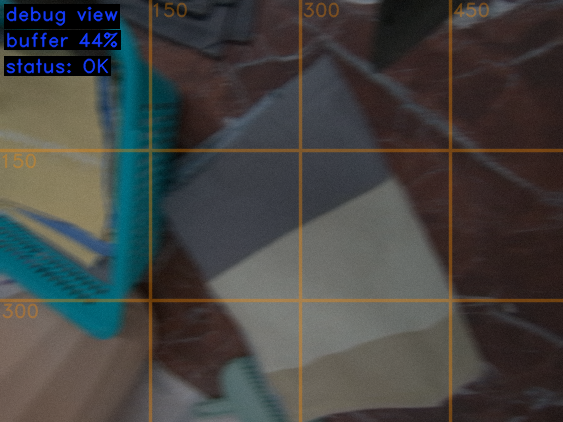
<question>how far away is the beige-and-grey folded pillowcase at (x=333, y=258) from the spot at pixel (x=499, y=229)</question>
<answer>approx. 12.3 cm</answer>
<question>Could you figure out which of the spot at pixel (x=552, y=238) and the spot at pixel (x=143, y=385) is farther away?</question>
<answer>the spot at pixel (x=143, y=385)</answer>
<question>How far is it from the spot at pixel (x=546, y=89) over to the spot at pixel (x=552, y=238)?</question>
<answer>approx. 10.0 cm</answer>
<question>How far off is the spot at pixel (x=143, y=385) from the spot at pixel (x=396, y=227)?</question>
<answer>approx. 43.1 cm</answer>
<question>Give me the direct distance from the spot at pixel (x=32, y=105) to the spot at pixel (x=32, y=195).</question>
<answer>approx. 9.5 cm</answer>
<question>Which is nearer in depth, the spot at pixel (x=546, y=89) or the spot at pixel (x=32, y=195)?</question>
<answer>the spot at pixel (x=546, y=89)</answer>
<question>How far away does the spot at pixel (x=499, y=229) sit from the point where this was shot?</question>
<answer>approx. 23.1 cm</answer>
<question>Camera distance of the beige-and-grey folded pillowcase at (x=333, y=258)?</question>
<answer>approx. 24.5 cm</answer>
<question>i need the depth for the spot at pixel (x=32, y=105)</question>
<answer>approx. 25.7 cm</answer>
